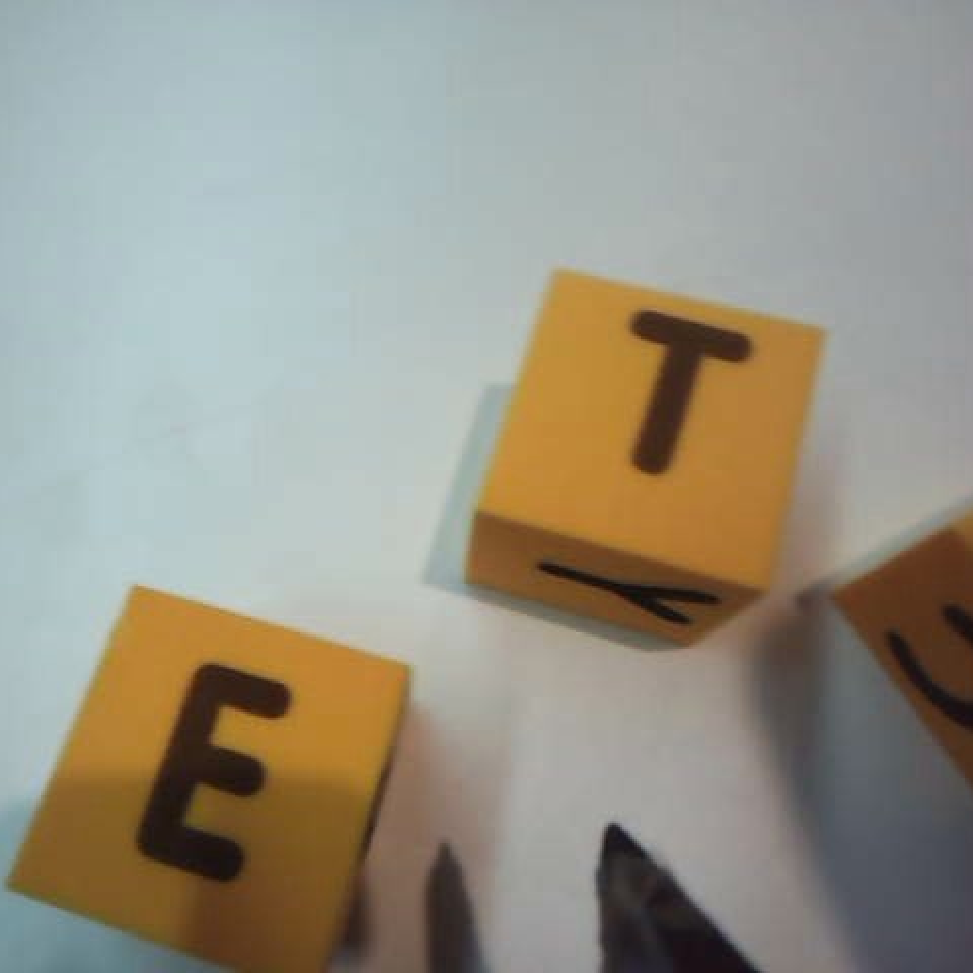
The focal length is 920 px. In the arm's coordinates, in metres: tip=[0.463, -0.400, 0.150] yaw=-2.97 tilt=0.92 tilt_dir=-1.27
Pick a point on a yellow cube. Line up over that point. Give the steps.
Yellow cube: pixel (207, 811)
Where the gripper would land: (353, 865)
Gap right in the image ≈ -0.022 m
Gap up in the image ≈ 0.007 m
Image right, in the arm's axes = (cos(yaw), sin(yaw)) = (cos(-2.97), sin(-2.97)) = (-0.985, -0.171)
Image up, in the arm's axes = (-sin(yaw), cos(yaw)) = (0.171, -0.985)
Move = gap right × image right + gap up × image up = -0.022 × (-0.985, -0.171) + 0.007 × (0.171, -0.985) = (0.023, -0.003) m
Goal = tip + move = (0.463, -0.400) + (0.023, -0.003) = (0.486, -0.403) m
Distance to move = √(0.023² + (-0.003)²) = 0.023 m
Already lined up (within 0.02 m)? 0.023 ≥ 0.02, so no
